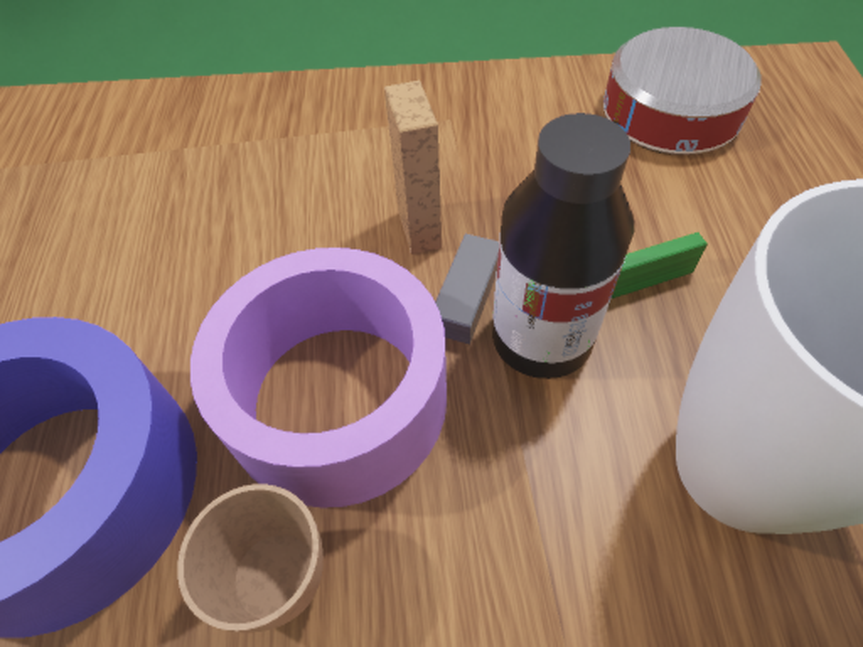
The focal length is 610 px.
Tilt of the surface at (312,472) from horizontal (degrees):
88 deg
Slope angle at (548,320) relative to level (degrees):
90 deg
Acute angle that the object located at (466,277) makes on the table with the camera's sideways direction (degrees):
70 deg
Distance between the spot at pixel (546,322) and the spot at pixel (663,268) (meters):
0.09m
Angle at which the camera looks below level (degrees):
56 deg
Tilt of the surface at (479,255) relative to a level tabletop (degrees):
0 deg
